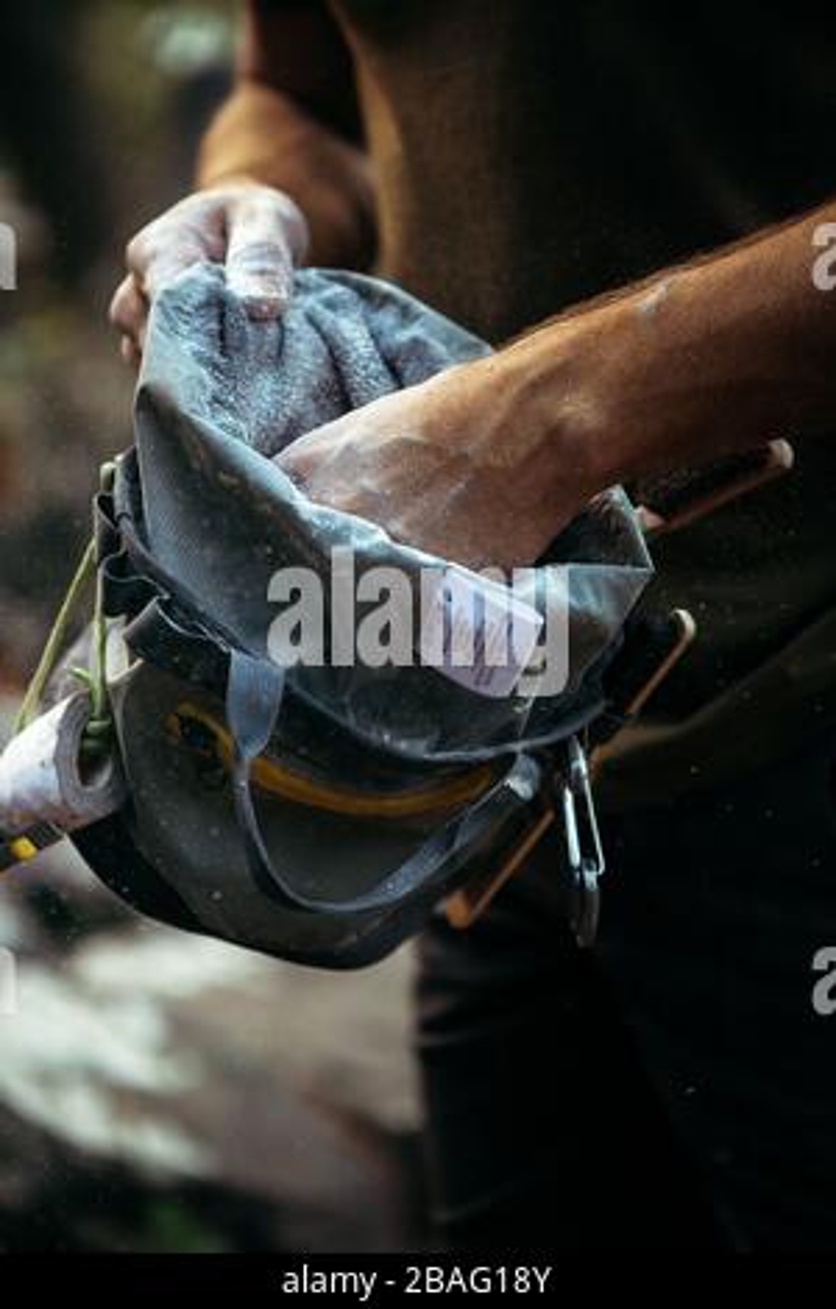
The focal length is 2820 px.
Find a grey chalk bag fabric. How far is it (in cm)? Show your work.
Pixel: (307, 739)
Endpoints: (213, 265), (346, 962)
Size in pixels = √((346 − 213)² + (962 − 265)²) = 710 px
True size ≈ 29.0 cm
Distance = focal length × true size ÷ size in pixels = 2820 × 29.0 ÷ 710 = 115.2 cm
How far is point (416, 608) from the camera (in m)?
1.101
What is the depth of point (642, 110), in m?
1.305
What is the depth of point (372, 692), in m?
1.118
